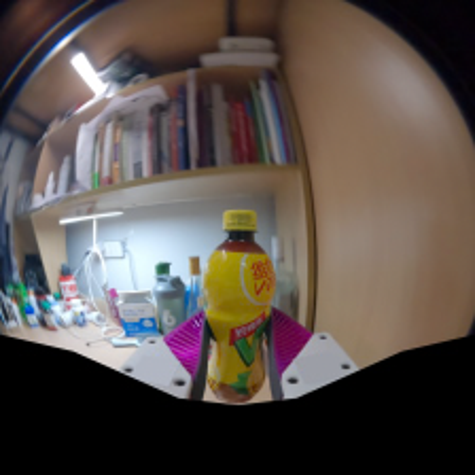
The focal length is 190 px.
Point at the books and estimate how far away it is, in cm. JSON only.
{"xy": [202, 132], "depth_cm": 38.9}
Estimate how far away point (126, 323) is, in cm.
47.4
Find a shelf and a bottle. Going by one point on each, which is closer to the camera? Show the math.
Shelf: pixel (170, 187), depth ≈ 43.5 cm
Bottle: pixel (238, 319), depth ≈ 10.1 cm
Comparison: 10.1 < 43.5
Closer: bottle
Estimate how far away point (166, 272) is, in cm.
54.2
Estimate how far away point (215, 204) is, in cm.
74.6
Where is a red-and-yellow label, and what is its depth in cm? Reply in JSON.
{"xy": [242, 278], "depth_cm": 9.9}
